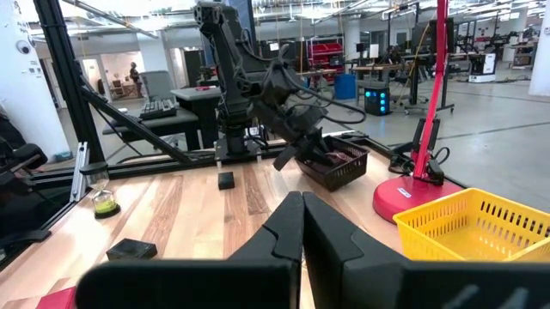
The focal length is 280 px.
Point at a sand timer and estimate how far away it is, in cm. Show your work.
Position in the image: (94, 171)
Edges: (92, 163), (109, 217)
Apparent span = √((109 - 92)² + (217 - 163)²) = 57 px
True span ≈ 10.7 cm
Depth = focal length × true span / apparent span = 280 × 10.7 / 57 = 52.6 cm
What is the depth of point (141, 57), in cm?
390.9
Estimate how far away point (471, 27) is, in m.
4.846
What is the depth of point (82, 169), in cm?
50.5
